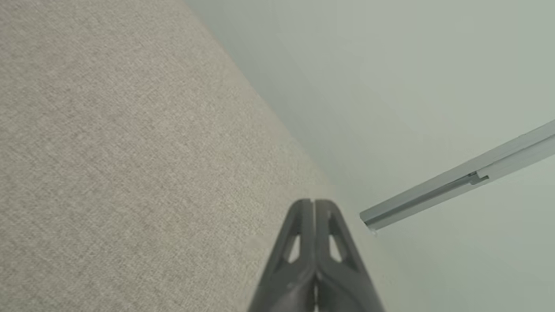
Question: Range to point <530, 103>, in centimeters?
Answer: 59.1 centimeters.

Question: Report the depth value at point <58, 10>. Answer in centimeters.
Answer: 23.1 centimeters.

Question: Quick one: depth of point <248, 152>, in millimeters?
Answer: 303 millimeters.

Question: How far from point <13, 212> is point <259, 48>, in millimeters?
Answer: 557 millimeters.

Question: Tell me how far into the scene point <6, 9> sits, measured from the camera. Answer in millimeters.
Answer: 206 millimeters.

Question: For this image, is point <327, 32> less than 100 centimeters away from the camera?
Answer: Yes.

